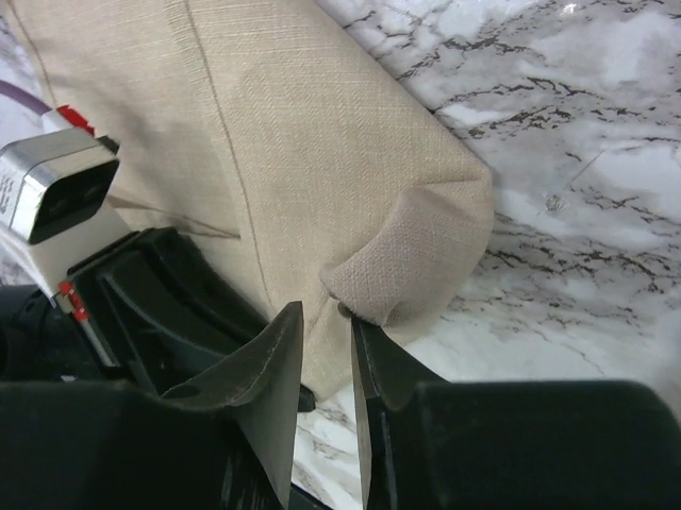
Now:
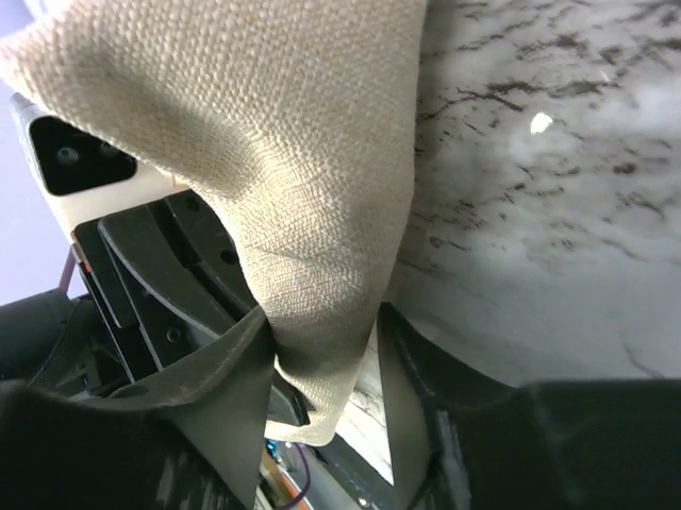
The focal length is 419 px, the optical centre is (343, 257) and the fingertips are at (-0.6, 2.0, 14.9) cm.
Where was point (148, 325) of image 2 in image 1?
[144, 359]
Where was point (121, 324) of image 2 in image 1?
[114, 362]
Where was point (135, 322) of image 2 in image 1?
[128, 359]
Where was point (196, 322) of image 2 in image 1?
[206, 349]
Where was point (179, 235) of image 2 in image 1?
[169, 276]
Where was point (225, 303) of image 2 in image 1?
[229, 332]
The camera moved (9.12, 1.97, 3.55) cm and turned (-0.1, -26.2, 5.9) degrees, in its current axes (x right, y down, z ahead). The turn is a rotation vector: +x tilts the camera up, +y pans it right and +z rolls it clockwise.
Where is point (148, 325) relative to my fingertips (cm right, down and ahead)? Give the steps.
In image 1: (144, 359)
Lens distortion: small
Corrected for the turn = (144, 359) rotated by (0.1, 26.2, -5.9) degrees = (359, 358)
Parallax in x = 359 - 148 = 211 px
Pixels from centre = 359 - 343 = 16 px
Depth = (focal length * move right - pixels from centre * move ahead) / parallax = (419 * 9.12 - 16 * 3.55) / 211 = (3821.28 - 56.8) / 211 = 3764.48 / 211 = 17.8 cm
Right of the camera = (x - centre x) * depth / focal length = (148 - 343) * 17.8 / 419 = -8.3 cm
Down from the camera = (y - centre y) * depth / focal length = (325 - 257) * 17.8 / 419 = 2.9 cm
From the fingertips = (right, down, depth) - fingertips = (-8.3, 2.9, 17.8) - (-0.6, 2.0, 14.9) = (-7.7, 0.9, 2.9) cm
Between the fingers? no
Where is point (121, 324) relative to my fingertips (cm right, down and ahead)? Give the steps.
In image 1: (114, 362)
Lens distortion: small
Corrected for the turn = (114, 362) rotated by (0.1, 26.2, -5.9) degrees = (335, 360)
Parallax in x = 335 - 121 = 214 px
Pixels from centre = 335 - 343 = -8 px
Depth = (focal length * move right - pixels from centre * move ahead) / parallax = (419 * 9.12 - (-8) * 3.55) / 214 = (3821.28 - (-28.4)) / 214 = 3849.68 / 214 = 18.0 cm
Right of the camera = (x - centre x) * depth / focal length = (121 - 343) * 18.0 / 419 = -9.5 cm
Down from the camera = (y - centre y) * depth / focal length = (324 - 257) * 18.0 / 419 = 2.9 cm
From the fingertips = (right, down, depth) - fingertips = (-9.5, 2.9, 18.0) - (-0.6, 2.0, 14.9) = (-8.9, 0.9, 3.1) cm
Between the fingers? no
